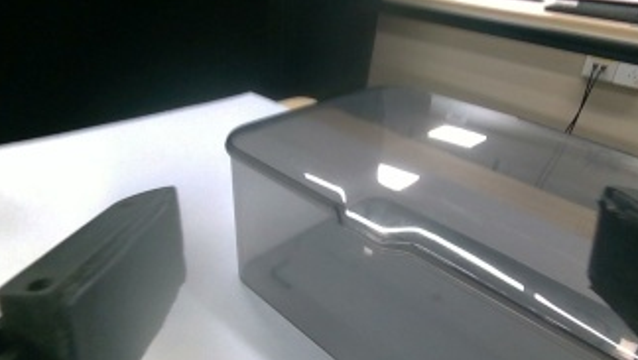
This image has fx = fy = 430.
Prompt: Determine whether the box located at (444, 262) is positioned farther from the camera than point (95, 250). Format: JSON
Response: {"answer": true}

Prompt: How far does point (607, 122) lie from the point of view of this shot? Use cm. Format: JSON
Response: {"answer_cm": 121.9}

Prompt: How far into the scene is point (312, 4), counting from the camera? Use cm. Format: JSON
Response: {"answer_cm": 142.9}

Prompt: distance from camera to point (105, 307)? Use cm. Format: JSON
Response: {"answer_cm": 6.5}

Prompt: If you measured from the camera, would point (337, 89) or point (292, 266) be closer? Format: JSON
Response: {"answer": "point (292, 266)"}

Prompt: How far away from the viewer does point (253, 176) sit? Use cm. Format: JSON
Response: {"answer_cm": 23.5}

